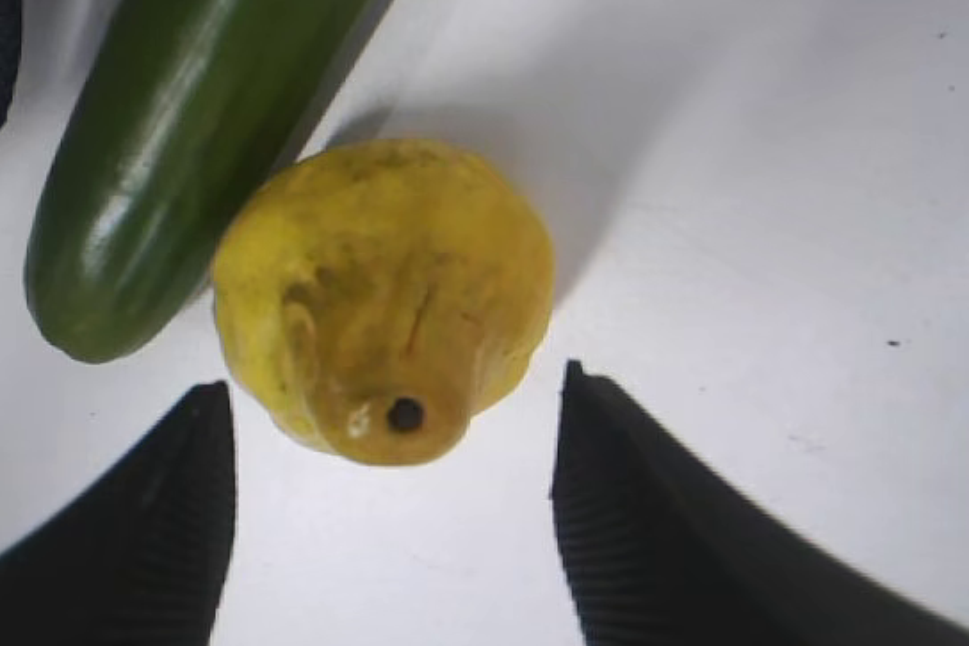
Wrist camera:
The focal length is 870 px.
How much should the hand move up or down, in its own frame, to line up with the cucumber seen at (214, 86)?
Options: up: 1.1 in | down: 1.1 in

up: 1.1 in

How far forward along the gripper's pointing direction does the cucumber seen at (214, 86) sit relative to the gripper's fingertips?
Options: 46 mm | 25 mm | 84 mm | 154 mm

84 mm

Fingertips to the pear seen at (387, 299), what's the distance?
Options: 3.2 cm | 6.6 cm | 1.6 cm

3.2 cm

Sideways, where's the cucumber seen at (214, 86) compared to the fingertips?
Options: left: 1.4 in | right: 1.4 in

left: 1.4 in

